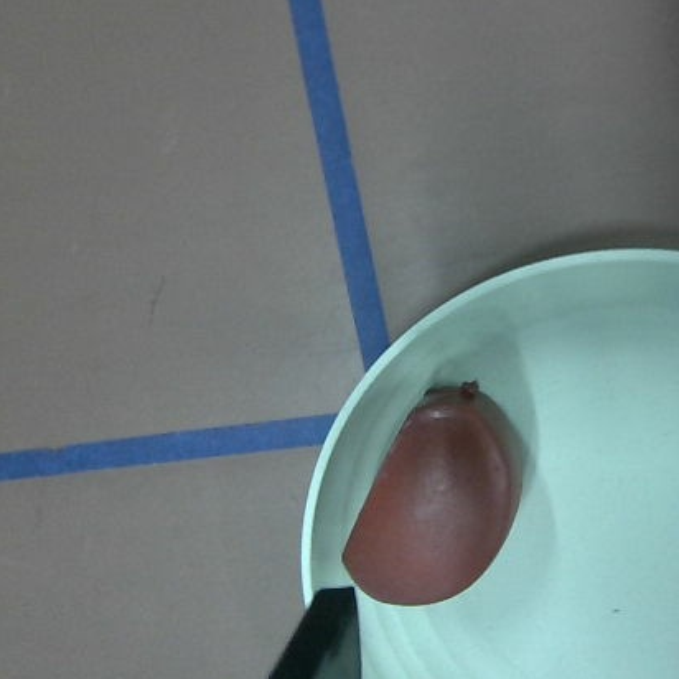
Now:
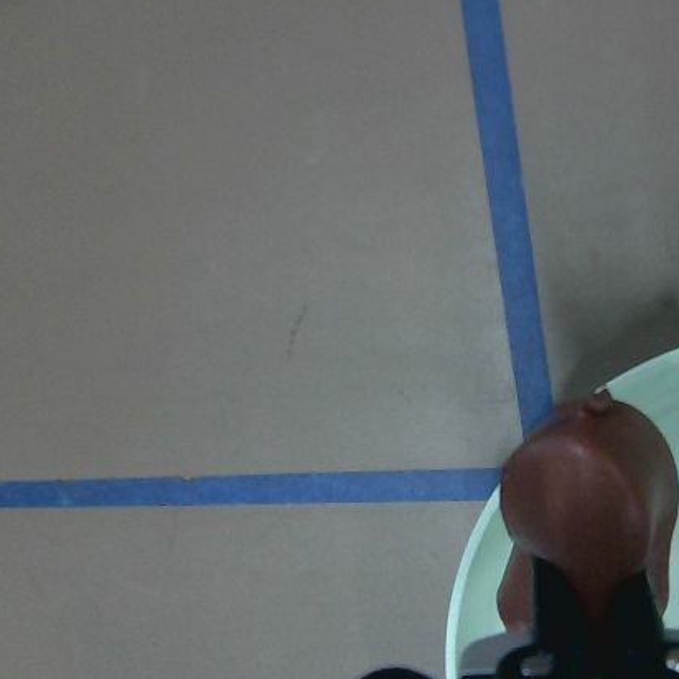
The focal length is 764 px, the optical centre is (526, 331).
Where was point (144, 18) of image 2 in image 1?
[3, 24]
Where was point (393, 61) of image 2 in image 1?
[235, 60]
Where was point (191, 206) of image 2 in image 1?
[53, 193]
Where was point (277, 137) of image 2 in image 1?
[133, 128]
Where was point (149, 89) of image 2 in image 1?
[9, 88]
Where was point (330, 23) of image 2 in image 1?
[178, 28]
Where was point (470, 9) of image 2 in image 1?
[300, 15]
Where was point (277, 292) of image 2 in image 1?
[137, 267]
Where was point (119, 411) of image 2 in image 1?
out of view
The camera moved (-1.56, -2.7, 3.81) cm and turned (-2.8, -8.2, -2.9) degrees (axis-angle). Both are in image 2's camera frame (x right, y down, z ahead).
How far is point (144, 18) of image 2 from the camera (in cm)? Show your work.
Same point in image 1: (3, 24)
Lens distortion: small
With the camera's turn undone = (3, 24) rotated by (2.8, 8.2, 2.9) degrees = (157, -16)
Shift in y = -16 − 18 = -34 px
Pixels from centre = -16 − 331 = -347 px
Depth = (focal length × move down − pixels from centre × move ahead) ÷ shift = (764 × (-2.7) − (-347) × 3.81) ÷ (-34) = (-2062.8 − (-1322.07)) ÷ (-34) = -740.73 ÷ (-34) = 21.8 cm
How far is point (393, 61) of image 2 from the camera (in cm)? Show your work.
Same point in image 1: (235, 60)
Lens distortion: small
With the camera's turn undone = (235, 60) rotated by (2.8, 8.2, 2.9) degrees = (365, 18)
Shift in y = 18 − 61 = -43 px
Pixels from centre = 18 − 331 = -313 px
Depth = (focal length × move down − pixels from centre × move ahead) ÷ shift = (764 × (-2.7) − (-313) × 3.81) ÷ (-43) = (-2062.8 − (-1192.53)) ÷ (-43) = -870.27 ÷ (-43) = 20.2 cm
